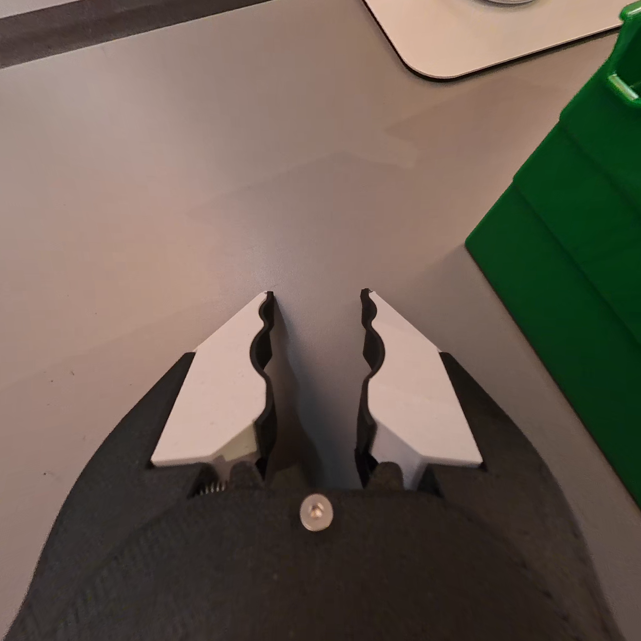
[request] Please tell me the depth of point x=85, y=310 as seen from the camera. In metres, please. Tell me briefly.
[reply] 0.146 meters from the camera.
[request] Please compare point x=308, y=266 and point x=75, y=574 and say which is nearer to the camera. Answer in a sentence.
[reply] The closer one is point x=75, y=574.
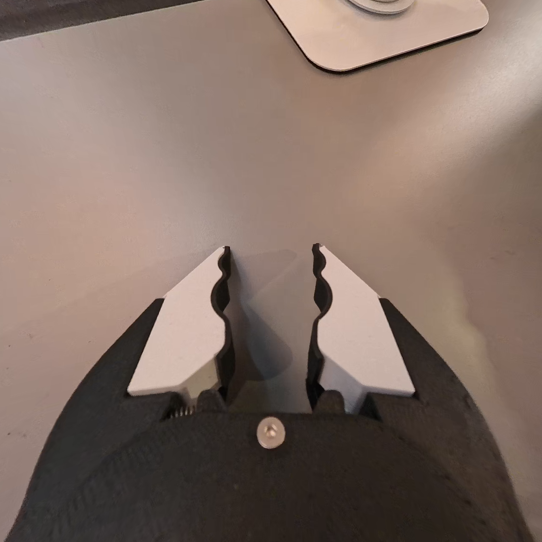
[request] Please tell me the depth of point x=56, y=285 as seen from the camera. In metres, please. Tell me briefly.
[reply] 0.138 meters from the camera.
